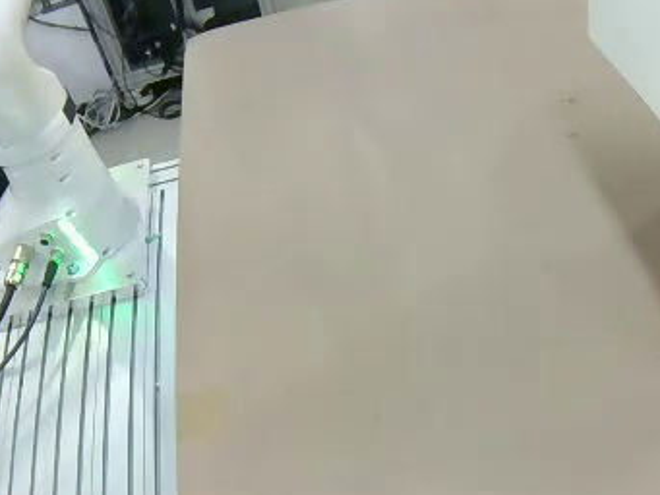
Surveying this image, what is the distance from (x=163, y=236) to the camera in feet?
2.92

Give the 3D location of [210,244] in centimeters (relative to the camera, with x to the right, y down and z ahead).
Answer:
(-11.5, -0.4, 66.1)

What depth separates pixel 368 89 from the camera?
0.78m

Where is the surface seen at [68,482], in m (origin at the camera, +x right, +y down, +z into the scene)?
(-0.284, 0.243, 0.676)

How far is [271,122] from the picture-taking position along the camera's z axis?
30.27 inches

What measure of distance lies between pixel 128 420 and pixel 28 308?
22.9 cm

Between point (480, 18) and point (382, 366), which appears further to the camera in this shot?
point (480, 18)

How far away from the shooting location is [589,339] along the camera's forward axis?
0.51 metres

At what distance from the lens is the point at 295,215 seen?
0.67 meters

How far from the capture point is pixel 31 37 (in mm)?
2261

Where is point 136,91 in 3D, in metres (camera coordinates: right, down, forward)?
(-0.708, -0.577, 2.439)

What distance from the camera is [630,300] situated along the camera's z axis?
53.1 centimetres

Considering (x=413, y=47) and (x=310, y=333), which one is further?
(x=413, y=47)

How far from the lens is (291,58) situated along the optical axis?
0.85 m

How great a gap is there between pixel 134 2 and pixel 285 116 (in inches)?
77.98

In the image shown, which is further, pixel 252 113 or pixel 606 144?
pixel 252 113

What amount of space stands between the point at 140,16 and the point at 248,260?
7.011ft

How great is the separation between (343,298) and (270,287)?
6.9 centimetres

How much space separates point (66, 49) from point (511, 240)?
218.0cm

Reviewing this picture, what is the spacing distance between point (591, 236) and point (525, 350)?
5.33 inches

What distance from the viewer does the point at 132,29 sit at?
245.1 centimetres

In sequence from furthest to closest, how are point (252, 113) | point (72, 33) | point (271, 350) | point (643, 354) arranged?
point (72, 33), point (252, 113), point (271, 350), point (643, 354)

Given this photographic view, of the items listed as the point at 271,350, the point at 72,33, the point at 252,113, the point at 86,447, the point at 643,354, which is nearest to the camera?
the point at 643,354
